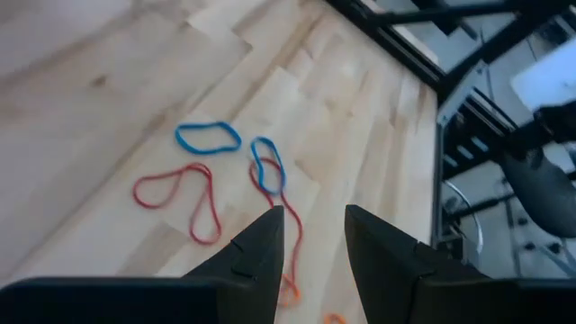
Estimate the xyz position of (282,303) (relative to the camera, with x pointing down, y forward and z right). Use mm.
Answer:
(130, 272, -8)

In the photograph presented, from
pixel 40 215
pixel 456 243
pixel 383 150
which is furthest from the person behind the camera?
pixel 383 150

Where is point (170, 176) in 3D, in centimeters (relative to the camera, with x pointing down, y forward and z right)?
(1.2, 27.8, -11.5)

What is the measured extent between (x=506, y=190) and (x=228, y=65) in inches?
106.34

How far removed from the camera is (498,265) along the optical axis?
1.909 meters

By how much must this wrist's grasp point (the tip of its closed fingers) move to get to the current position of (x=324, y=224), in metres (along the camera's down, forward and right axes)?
(0.050, 0.229, 0.029)

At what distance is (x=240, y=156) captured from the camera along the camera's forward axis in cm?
32.7

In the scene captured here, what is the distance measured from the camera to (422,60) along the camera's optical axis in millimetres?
670

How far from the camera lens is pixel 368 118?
1.588 ft

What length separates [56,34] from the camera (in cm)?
28.9

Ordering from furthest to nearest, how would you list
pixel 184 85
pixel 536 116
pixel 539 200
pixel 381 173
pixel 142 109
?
1. pixel 539 200
2. pixel 536 116
3. pixel 381 173
4. pixel 184 85
5. pixel 142 109

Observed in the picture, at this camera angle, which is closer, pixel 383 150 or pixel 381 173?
pixel 381 173

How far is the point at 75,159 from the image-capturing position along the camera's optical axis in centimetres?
24.5

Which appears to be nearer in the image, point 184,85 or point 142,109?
point 142,109

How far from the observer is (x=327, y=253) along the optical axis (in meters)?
0.322

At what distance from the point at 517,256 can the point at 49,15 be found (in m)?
2.708

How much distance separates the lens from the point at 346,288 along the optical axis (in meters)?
0.312

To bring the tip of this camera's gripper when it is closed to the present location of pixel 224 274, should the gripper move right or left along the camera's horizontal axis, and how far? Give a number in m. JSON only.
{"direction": "left", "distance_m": 0.023}

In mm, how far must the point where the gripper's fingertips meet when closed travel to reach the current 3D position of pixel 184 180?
207

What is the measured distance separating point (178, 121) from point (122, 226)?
0.400 ft

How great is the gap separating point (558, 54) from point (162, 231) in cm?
463.4

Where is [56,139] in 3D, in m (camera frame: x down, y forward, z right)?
(-0.021, 0.245, -0.199)

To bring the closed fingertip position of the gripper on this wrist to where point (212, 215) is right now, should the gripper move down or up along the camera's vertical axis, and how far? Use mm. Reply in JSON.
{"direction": "down", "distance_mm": 30}

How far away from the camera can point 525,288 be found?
0.036 m

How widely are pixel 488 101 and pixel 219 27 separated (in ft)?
2.235

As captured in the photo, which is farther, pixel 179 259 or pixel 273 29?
pixel 273 29

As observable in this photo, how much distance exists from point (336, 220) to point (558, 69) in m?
4.463
